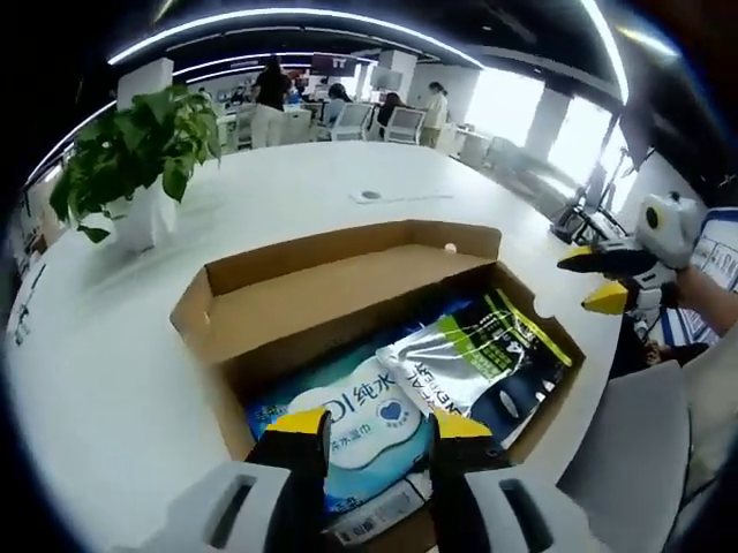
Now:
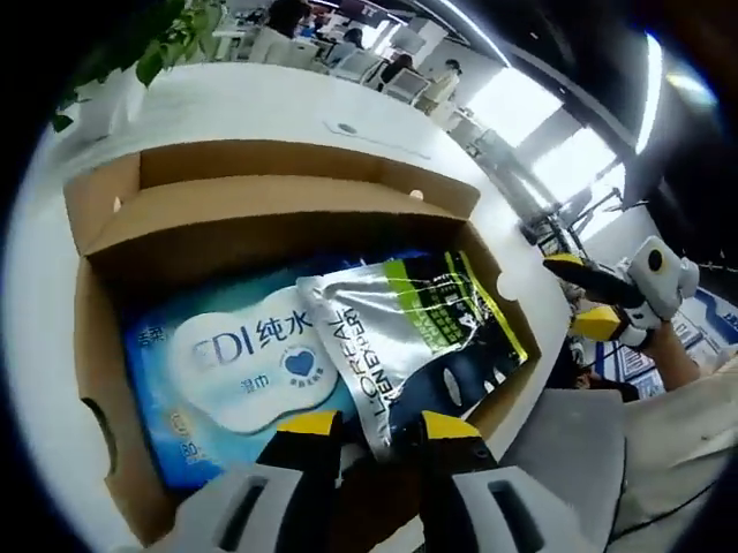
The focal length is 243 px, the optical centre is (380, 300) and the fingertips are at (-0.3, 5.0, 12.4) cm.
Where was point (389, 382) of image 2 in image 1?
[458, 410]
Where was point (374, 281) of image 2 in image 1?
[433, 338]
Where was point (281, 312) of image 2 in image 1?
[370, 378]
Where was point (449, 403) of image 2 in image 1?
[508, 417]
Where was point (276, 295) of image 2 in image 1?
[362, 366]
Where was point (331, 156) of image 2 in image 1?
[365, 233]
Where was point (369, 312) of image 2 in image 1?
[435, 363]
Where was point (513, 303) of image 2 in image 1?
[551, 319]
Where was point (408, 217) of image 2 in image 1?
[449, 279]
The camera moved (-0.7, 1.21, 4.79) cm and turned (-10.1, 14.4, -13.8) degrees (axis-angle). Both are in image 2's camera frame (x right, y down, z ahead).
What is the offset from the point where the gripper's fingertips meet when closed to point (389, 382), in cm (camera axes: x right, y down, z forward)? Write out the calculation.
In image 1: (458, 410)
Lens distortion: too large to triangulate
Depth ≈ 12.8 cm
Right of the camera ≈ 0.5 cm
Down from the camera ≈ 4.5 cm
Offset = (right, down, depth) − fingertips = (0.5, 4.5, 12.8) − (-0.3, 5.0, 12.4) = (0.8, -0.5, 0.4) cm
Is that point where the fingertips would close? yes
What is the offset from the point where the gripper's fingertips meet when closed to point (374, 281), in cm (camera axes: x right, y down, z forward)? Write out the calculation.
In image 1: (433, 338)
Lens distortion: too large to triangulate
Depth ≈ 16.5 cm
Right of the camera = (x − centre x) × depth ÷ focal length = (374 − 380) × 16.5 ÷ 243 = -0.4 cm
Down from the camera = (y − centre y) × depth ÷ focal length = (281 − 300) × 16.5 ÷ 243 = -1.3 cm
Offset = (right, down, depth) − fingertips = (-0.4, -1.3, 16.5) − (-0.3, 5.0, 12.4) = (-0.1, -6.3, 4.1) cm
Is that point where the fingertips would close? no
